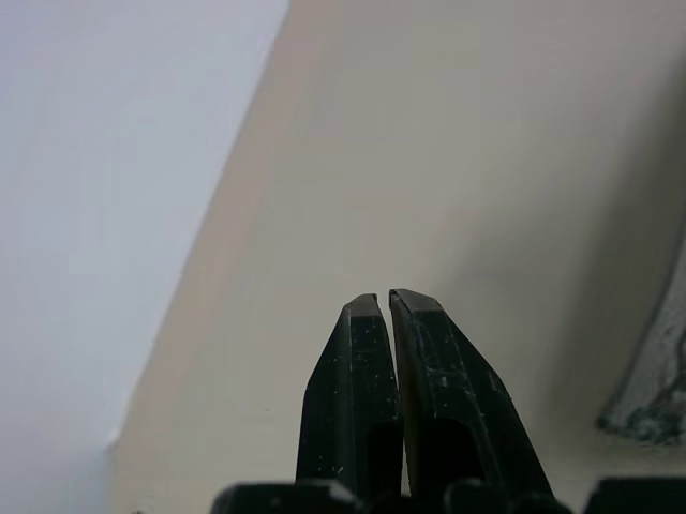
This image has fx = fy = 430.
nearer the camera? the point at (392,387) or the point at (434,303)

The point at (392,387) is the nearer one.

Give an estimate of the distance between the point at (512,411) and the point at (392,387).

Estimated: 0.7 inches.

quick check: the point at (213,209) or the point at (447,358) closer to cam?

The point at (447,358) is closer.

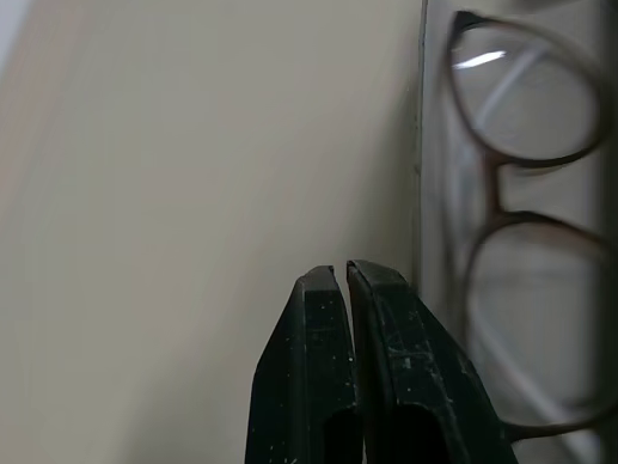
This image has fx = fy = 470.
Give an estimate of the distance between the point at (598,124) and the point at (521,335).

Estimated: 2.5 inches.

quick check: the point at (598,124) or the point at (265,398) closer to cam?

The point at (265,398) is closer.

